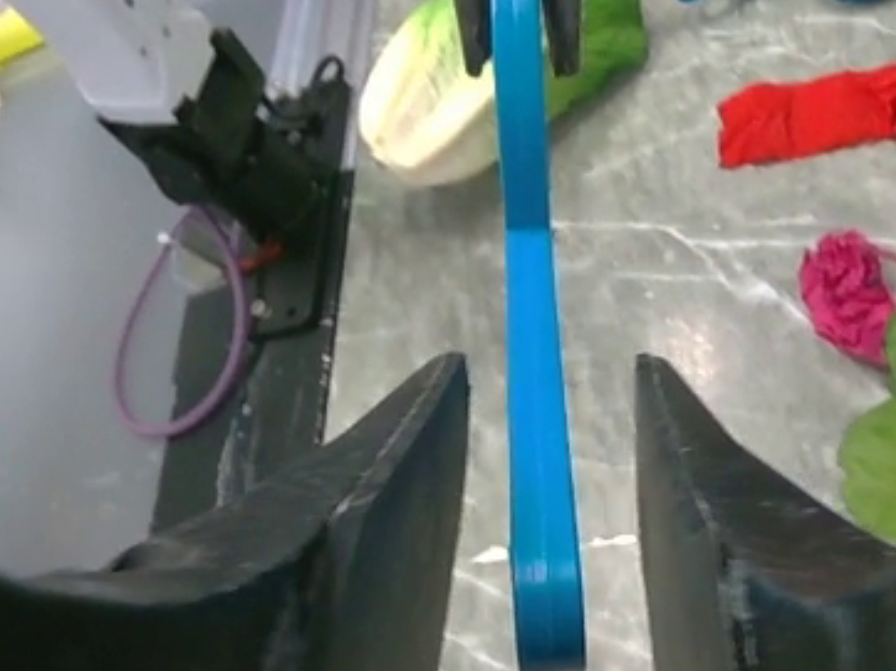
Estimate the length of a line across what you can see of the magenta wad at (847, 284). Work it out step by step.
Real size ≈ 5.9 cm
Edges: (847, 231), (847, 355)
Size in the image = 355 − 231 = 124 px
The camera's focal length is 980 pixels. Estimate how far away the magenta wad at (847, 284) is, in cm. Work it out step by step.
Distance = focal length × real size / size in the image = 980 × 5.9 / 124 = 46.6 cm
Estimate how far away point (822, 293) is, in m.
0.443
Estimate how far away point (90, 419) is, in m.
0.652
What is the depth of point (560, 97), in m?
0.566
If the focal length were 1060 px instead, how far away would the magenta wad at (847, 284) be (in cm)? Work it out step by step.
Distance = focal length × real size / size in the image = 1060 × 5.9 / 124 = 50.4 cm
